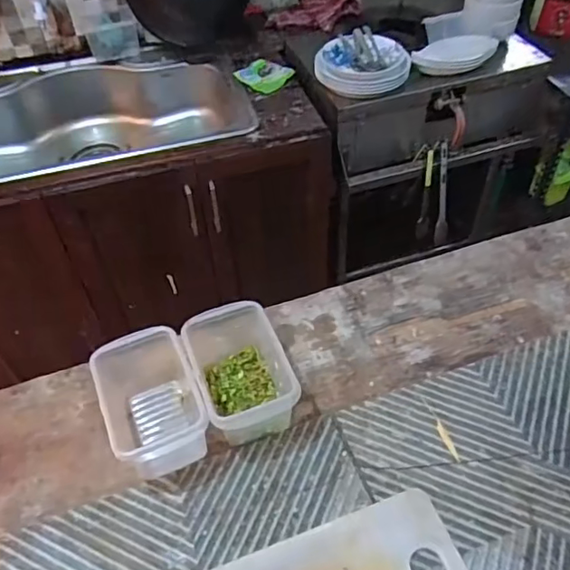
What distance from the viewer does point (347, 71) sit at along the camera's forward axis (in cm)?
131.4

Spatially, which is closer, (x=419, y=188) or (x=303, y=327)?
(x=303, y=327)

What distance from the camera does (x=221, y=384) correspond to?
2.337ft

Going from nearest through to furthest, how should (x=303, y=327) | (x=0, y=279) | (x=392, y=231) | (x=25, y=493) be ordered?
(x=25, y=493) → (x=303, y=327) → (x=0, y=279) → (x=392, y=231)

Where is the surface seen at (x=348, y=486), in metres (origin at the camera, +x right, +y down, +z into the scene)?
(0.073, 0.229, 0.631)

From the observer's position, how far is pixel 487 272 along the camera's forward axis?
839 mm

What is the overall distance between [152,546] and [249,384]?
8.54 inches

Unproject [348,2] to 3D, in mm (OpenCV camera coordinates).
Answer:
(176, -779, 1524)

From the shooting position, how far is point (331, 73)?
1.33 meters

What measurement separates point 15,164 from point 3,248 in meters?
0.45

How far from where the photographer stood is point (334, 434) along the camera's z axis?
2.203 ft

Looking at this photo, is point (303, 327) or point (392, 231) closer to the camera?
point (303, 327)

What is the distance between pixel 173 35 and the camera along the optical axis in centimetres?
142.9

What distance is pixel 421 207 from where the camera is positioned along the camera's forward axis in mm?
1475

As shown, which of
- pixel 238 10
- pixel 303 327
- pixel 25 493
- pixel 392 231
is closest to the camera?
pixel 25 493

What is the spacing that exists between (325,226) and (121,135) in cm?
68.1

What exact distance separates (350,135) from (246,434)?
2.924 feet

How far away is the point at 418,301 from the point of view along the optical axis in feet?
2.63

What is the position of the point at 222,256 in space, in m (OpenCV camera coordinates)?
(-0.163, -0.074, 1.430)

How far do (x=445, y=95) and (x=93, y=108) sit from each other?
98.0cm

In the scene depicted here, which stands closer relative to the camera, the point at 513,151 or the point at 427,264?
the point at 427,264

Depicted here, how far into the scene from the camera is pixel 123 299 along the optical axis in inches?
56.50

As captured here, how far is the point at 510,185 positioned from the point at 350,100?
55.5 centimetres
